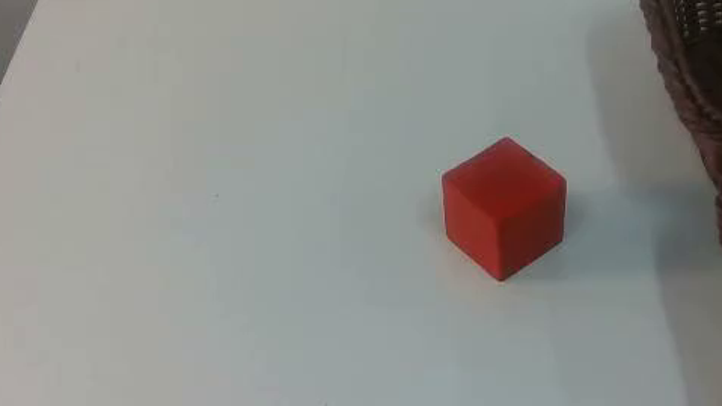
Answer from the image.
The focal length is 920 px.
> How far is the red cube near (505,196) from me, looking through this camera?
It's 0.489 meters away.
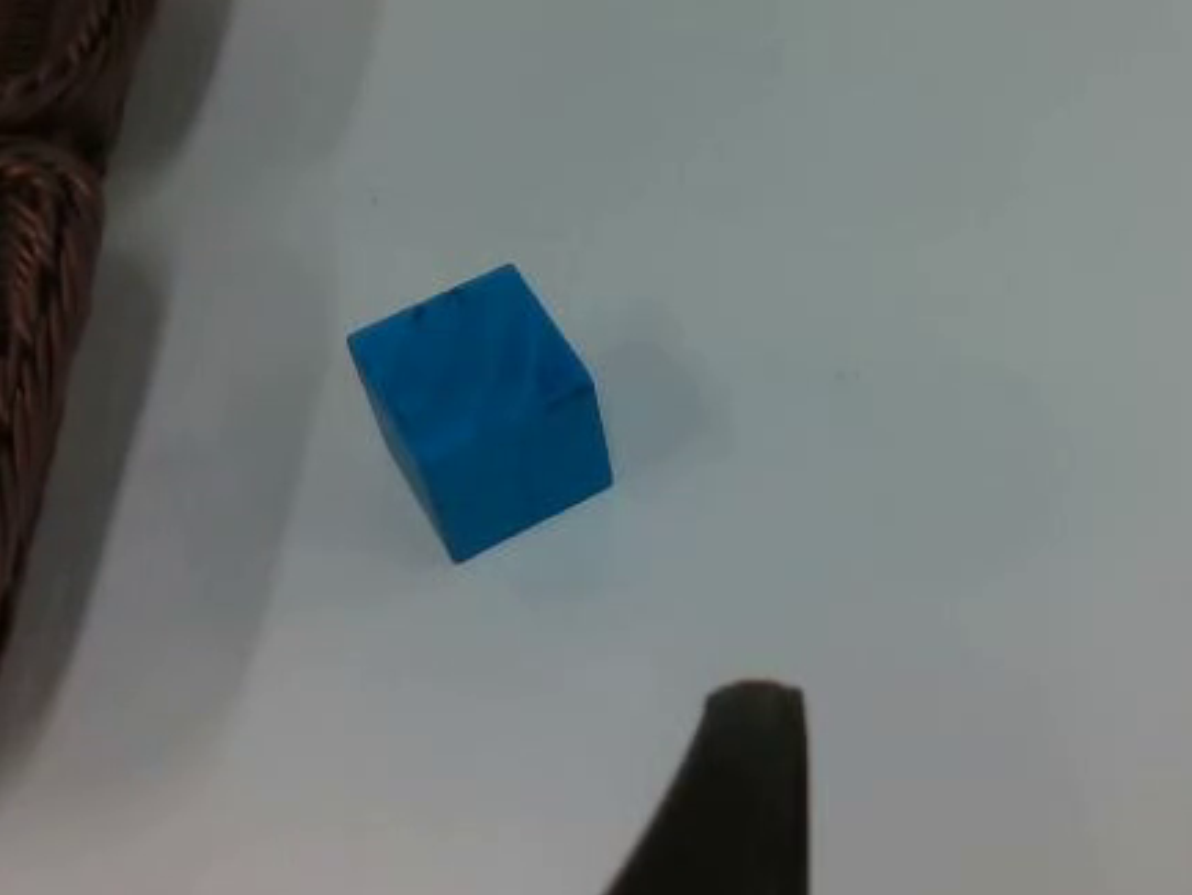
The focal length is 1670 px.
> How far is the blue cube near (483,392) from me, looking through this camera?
It's 0.427 meters away.
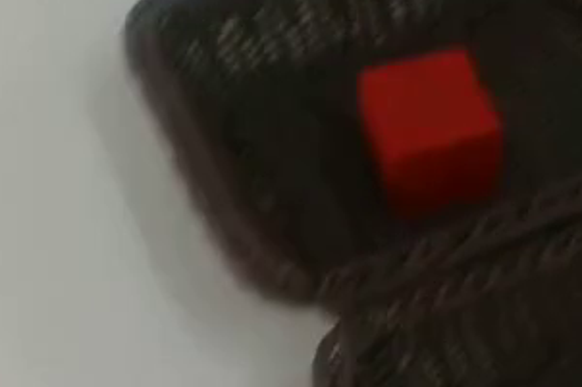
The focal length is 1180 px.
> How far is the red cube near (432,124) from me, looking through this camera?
It's 0.499 meters away.
